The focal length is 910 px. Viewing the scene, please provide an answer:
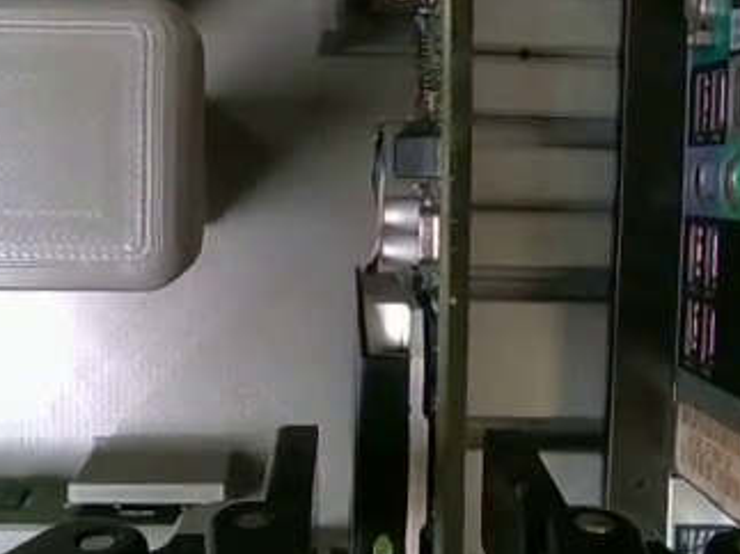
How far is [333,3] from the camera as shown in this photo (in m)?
0.187

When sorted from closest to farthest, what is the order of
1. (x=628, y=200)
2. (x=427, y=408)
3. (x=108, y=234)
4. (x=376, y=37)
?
(x=108, y=234) < (x=427, y=408) < (x=376, y=37) < (x=628, y=200)

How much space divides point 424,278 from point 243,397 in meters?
0.090

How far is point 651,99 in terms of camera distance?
21.9 cm

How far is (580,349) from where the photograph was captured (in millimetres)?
239

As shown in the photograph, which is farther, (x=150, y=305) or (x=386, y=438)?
(x=150, y=305)

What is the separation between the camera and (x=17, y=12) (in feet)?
0.265

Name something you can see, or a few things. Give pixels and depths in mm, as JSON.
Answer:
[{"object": "grey tray", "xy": [264, 314], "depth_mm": 228}]

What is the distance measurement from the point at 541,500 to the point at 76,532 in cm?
6.1

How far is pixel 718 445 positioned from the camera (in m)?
0.204

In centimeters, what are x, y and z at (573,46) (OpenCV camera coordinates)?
(5.2, -5.9, 23.1)

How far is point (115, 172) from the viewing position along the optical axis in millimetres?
82

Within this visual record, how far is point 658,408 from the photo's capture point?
0.745 feet

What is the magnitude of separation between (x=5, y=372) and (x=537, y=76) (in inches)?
6.08

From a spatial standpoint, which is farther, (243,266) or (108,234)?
(243,266)

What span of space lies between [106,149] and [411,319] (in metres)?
0.082

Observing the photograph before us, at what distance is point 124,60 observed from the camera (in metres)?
0.081

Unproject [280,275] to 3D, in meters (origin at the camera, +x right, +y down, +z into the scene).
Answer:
(-0.023, -0.001, 0.227)
